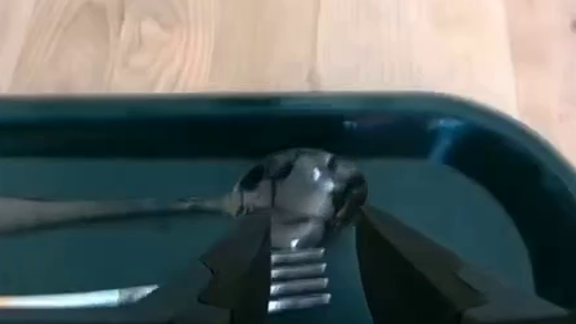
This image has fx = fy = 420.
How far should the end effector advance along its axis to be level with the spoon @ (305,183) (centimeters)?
4.3 cm.
